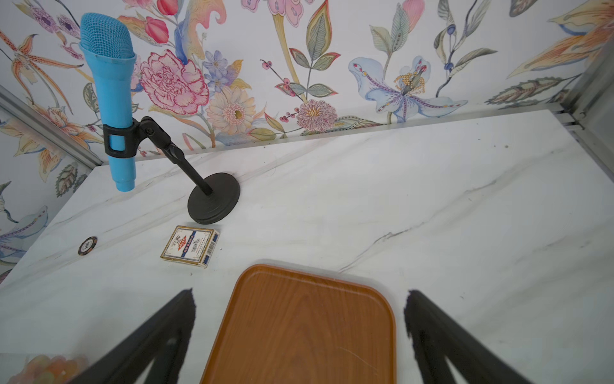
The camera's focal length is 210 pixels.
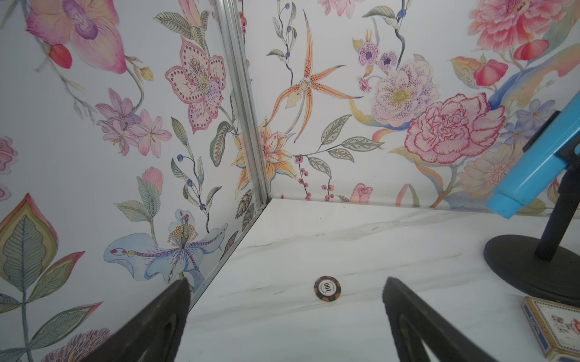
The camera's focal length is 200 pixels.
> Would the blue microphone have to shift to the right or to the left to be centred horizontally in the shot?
Left.
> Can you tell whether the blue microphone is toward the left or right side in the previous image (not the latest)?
Left.
